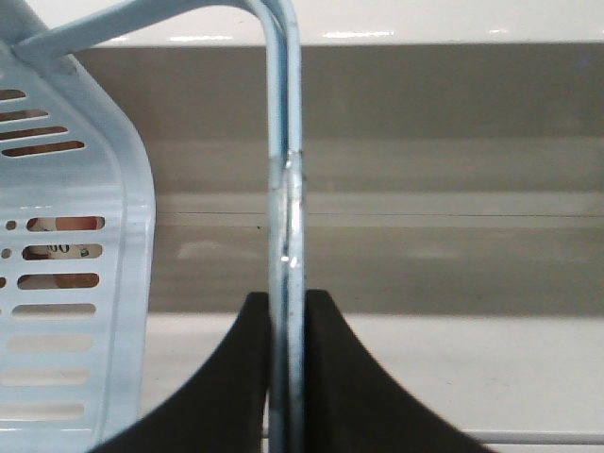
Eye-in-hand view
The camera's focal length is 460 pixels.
From where the picture was taken, the surface at x=189, y=305 is about 0.458 meters away.
The distance from the camera to the surface at x=262, y=41 is 0.236 meters.
The estimated distance from the surface at x=262, y=41 to the surface at x=553, y=186 is 0.397 meters.
In the real scene, the surface at x=506, y=430 and the surface at x=189, y=305 are separated by 0.294 meters, point to point.
From the lens, the surface at x=403, y=219 is about 0.521 meters away.
The distance from the camera to the surface at x=191, y=213 is 0.513 meters.
Ranking the surface at x=237, y=415 and the surface at x=553, y=186 by depth, the farther comes out as the surface at x=553, y=186.
The surface at x=506, y=430 has a depth from the camera of 0.369 meters.
